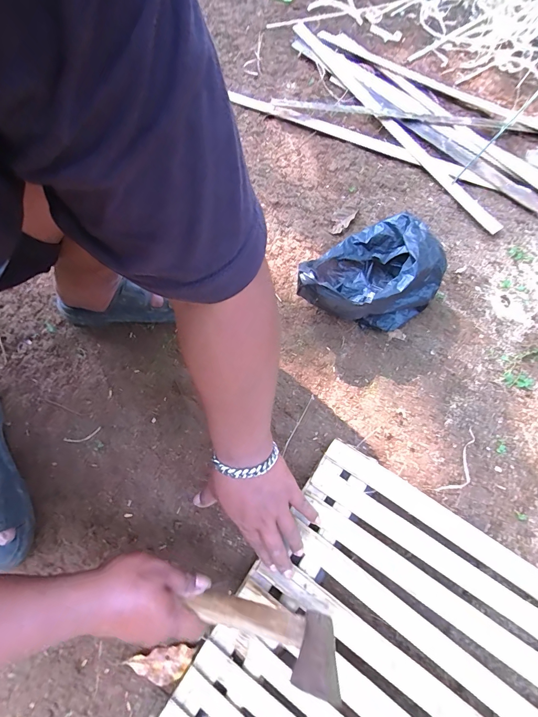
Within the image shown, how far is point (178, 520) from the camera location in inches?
18.62

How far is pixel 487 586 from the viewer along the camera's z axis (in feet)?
1.352

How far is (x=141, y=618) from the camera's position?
1.060 ft

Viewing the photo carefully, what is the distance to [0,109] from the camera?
0.120m

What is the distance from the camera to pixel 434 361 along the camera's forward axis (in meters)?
0.540

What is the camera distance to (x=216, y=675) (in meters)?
0.387

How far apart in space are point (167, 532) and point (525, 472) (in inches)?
20.34

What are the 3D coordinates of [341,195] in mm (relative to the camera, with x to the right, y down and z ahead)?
(142, -321, 659)

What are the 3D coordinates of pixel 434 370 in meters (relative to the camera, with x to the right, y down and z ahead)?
(0.264, 0.020, 0.531)

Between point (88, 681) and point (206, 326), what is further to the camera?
point (88, 681)

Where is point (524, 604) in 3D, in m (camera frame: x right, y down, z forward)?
(0.308, 0.297, 0.403)

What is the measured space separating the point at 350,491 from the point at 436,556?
0.127m

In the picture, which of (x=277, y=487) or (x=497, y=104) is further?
(x=497, y=104)

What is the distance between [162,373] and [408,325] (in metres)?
0.419

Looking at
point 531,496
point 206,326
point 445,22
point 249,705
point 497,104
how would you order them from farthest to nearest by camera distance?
point 445,22 → point 497,104 → point 531,496 → point 249,705 → point 206,326

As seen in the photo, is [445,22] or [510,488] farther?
[445,22]

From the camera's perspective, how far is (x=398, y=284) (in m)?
0.472

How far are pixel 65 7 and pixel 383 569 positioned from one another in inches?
20.92

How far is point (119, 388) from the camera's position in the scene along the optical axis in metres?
0.547

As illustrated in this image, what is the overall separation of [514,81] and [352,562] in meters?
1.069

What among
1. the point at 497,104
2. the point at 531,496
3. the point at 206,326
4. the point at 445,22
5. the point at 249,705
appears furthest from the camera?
the point at 445,22

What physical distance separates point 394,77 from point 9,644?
3.602 feet

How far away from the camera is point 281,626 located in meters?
0.353
